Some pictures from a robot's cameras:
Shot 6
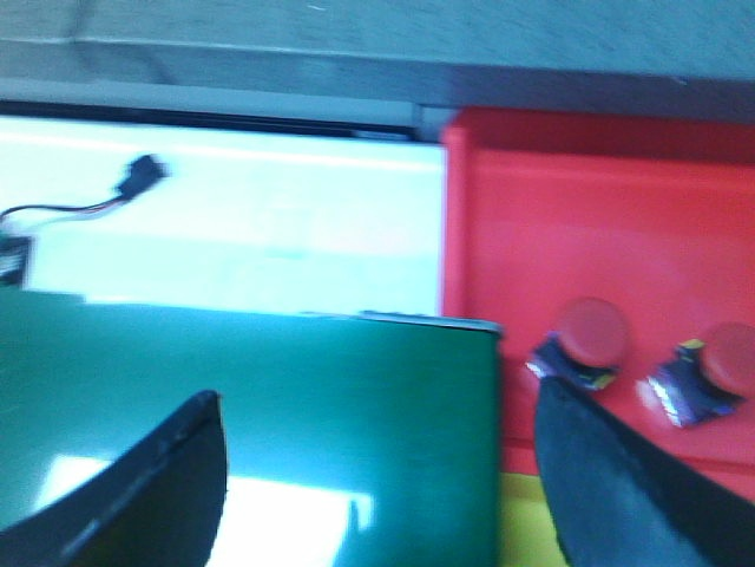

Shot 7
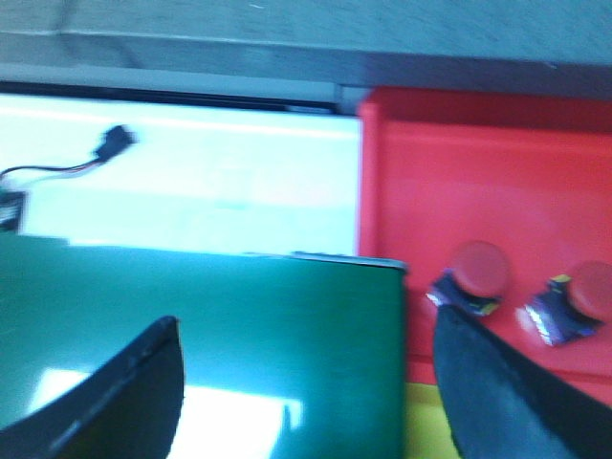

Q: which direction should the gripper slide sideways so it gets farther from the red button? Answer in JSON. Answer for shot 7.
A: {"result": "left"}
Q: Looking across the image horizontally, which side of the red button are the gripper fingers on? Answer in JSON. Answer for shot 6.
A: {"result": "left"}
